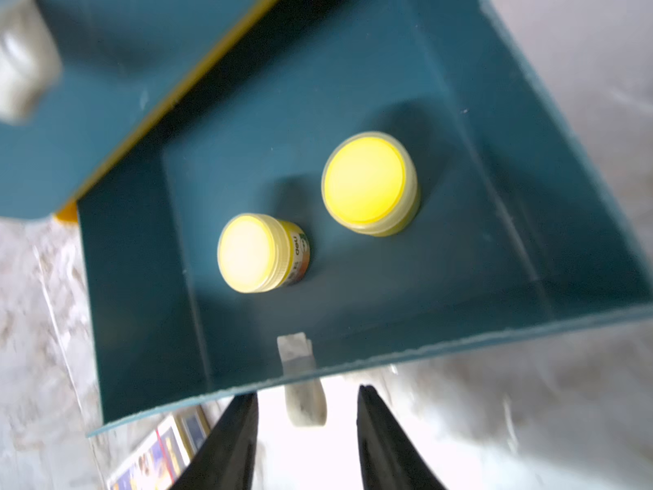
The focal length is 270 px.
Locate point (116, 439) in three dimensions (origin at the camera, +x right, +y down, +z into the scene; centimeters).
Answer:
(-16.7, 14.4, 20.7)

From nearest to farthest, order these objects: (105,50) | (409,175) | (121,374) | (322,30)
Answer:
(105,50) < (409,175) < (121,374) < (322,30)

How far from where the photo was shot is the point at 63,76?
2.71 inches

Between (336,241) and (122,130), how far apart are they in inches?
3.79

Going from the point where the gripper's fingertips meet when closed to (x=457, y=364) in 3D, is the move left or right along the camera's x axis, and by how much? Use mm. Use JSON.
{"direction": "right", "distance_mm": 60}

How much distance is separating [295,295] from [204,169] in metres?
0.097

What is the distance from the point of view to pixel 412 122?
0.407 ft

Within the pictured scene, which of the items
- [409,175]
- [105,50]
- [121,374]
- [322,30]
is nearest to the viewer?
[105,50]

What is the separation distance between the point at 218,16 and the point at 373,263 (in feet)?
0.333

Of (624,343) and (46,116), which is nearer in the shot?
(46,116)

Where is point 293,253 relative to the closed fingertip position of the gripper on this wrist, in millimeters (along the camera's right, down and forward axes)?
(-9, -46, 30)

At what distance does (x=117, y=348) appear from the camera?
0.123m

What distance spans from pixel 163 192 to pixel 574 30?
0.219 metres

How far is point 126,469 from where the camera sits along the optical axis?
171 millimetres

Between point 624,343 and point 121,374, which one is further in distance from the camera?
point 121,374

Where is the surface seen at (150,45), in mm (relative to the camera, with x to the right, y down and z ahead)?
(-48, -51, 71)

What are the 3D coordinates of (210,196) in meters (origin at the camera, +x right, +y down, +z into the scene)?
(-0.073, -0.029, 0.168)

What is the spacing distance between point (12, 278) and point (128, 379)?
0.366 meters

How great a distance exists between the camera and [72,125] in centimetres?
8.2

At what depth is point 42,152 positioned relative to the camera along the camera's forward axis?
86 millimetres

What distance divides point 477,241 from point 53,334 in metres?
0.384

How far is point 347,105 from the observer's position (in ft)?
0.444

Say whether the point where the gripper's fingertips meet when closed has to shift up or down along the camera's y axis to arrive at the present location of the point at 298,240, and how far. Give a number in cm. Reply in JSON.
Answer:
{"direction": "up", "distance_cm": 5.2}

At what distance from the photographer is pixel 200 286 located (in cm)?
16.7

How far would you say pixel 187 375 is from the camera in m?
0.148

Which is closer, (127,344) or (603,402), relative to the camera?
(603,402)

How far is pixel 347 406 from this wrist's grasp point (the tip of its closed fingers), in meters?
0.048
